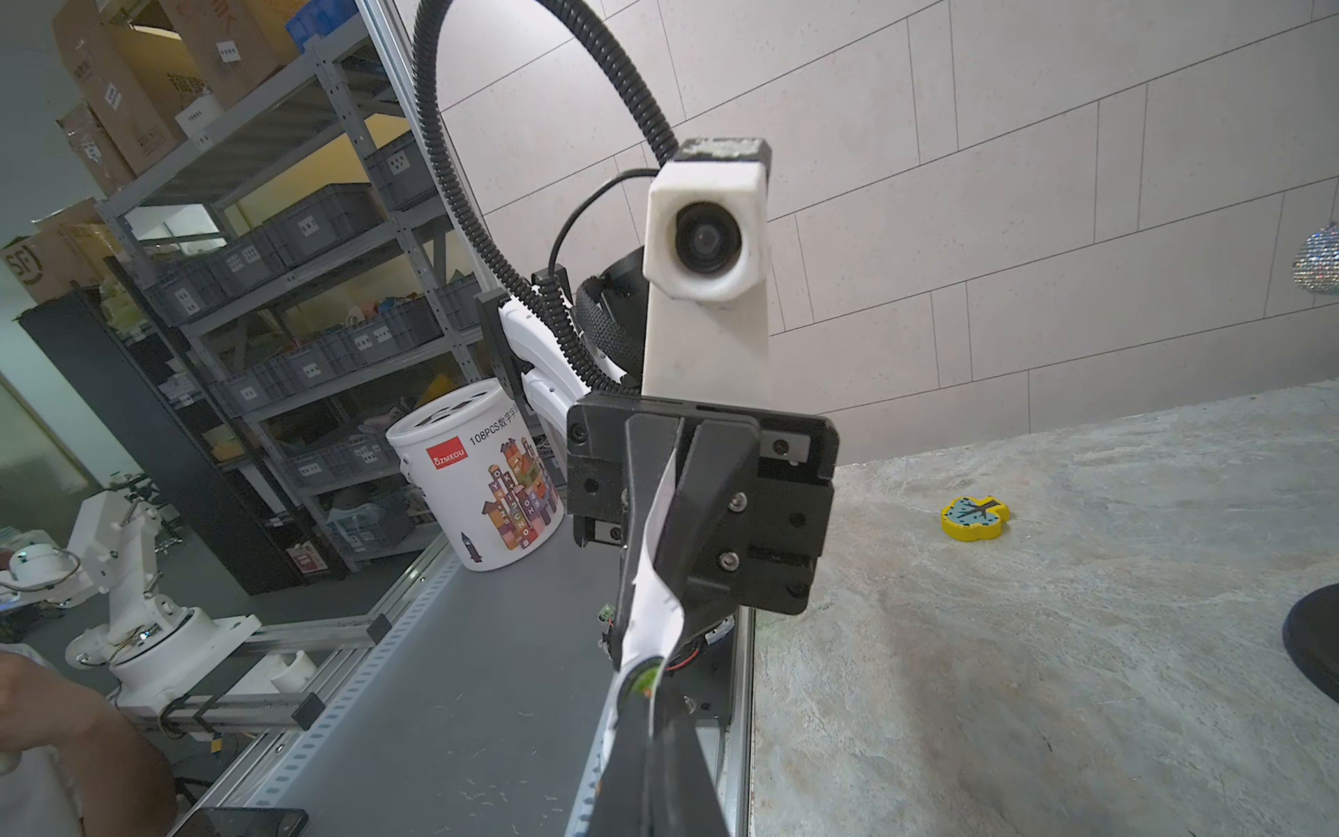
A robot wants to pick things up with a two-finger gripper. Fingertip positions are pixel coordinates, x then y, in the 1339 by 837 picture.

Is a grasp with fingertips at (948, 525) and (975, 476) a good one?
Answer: No

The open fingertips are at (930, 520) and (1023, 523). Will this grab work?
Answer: Yes

